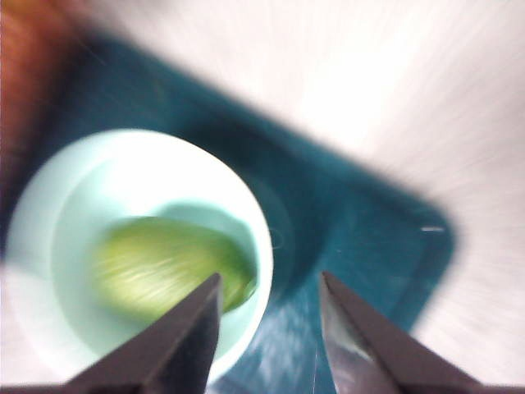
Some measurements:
**Question:** Can you see if the green avocado at (163, 263) is left of the fingertips?
A: Yes
B: No
**Answer:** A

**Question:** Is the fingertip distance to the bowl at (49, 247) shorter than 7.9 centimeters?
A: Yes
B: No
**Answer:** B

**Question:** How much distance separates the camera from the green avocado at (163, 263)?
A: 17.4 centimeters
B: 173.6 centimeters
C: 37.4 centimeters
D: 80.6 centimeters
**Answer:** A

